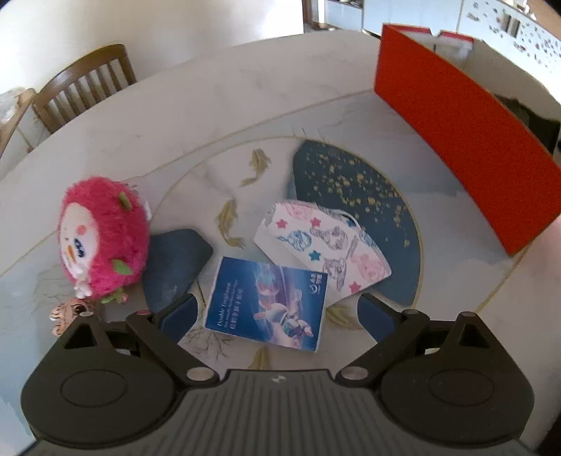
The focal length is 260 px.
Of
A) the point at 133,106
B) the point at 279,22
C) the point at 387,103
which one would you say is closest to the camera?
the point at 387,103

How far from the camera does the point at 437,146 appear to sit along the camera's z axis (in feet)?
0.802

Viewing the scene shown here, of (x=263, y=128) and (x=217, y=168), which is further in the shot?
(x=263, y=128)

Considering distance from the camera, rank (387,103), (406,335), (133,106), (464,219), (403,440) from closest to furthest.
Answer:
(403,440)
(406,335)
(464,219)
(387,103)
(133,106)

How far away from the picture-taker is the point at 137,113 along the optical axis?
1.119ft

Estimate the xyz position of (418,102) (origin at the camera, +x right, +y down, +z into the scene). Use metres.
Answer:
(0.160, -0.150, 0.240)

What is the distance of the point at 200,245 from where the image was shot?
21.8 centimetres

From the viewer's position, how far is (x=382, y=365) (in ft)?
0.201

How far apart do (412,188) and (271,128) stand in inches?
6.57

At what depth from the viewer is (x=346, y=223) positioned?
0.212m

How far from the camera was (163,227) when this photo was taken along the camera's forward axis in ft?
0.756

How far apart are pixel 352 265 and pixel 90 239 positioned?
0.628 ft

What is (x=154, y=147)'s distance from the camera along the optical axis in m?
0.290

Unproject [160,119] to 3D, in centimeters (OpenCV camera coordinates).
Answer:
(-16.7, -16.3, 32.1)

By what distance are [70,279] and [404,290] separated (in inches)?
10.43

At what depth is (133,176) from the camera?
27.0 cm

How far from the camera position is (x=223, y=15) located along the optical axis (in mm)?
827

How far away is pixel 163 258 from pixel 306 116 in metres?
0.224

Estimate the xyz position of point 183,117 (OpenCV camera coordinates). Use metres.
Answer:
(-0.127, -0.159, 0.315)

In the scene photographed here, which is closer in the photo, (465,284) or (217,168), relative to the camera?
(465,284)

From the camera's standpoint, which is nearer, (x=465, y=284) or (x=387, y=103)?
(x=465, y=284)

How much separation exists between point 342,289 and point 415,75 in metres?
0.242

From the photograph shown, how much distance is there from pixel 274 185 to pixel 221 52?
0.375 meters
